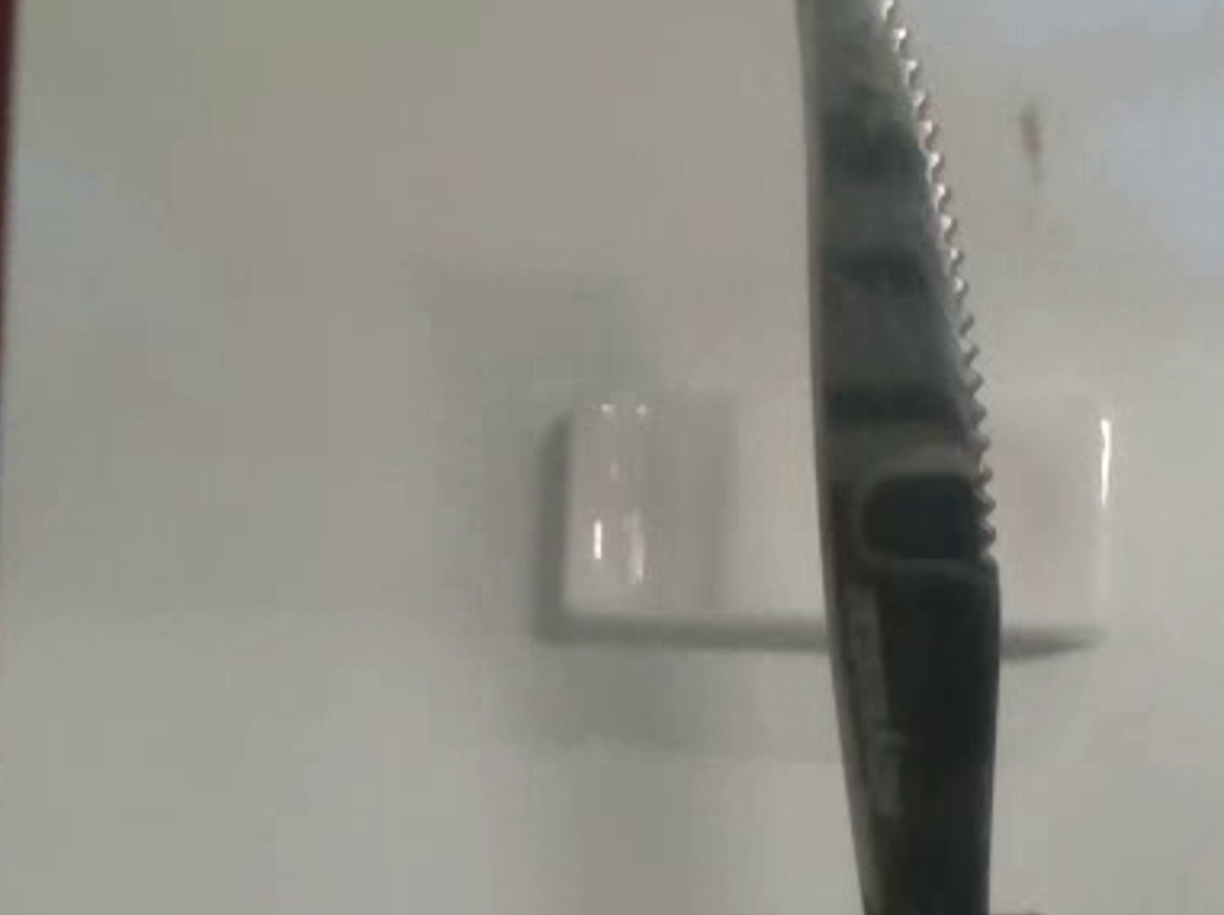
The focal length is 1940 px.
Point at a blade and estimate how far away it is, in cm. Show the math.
Location: (894, 361)
Edge pixels: (816, 441), (982, 428)
Span in pixels = sqrt((982 - 816)^2 + (441 - 428)^2) = 167 px
Actual span ≈ 1.4 cm
Depth = focal length * actual span / span in pixels = 1940 * 1.4 / 167 = 16.3 cm
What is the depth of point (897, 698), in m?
0.17
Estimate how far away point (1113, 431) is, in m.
0.27
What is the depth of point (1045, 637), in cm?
25.9
